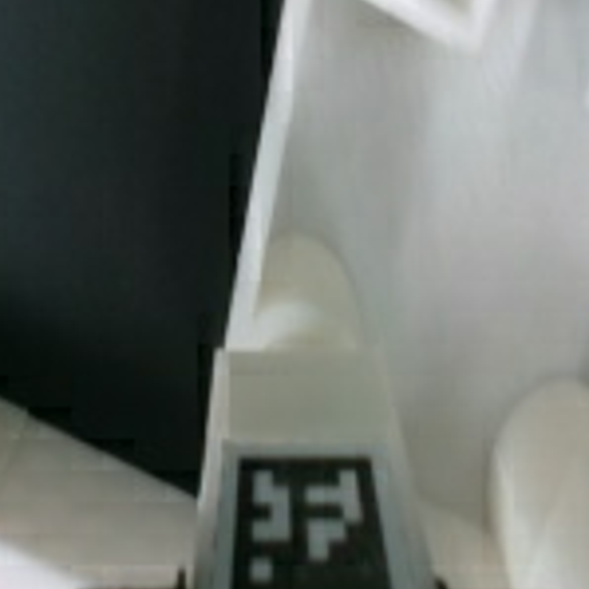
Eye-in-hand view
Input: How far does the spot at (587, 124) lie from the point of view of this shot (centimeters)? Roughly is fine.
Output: 15
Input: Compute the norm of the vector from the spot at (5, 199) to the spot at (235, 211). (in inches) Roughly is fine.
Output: 2
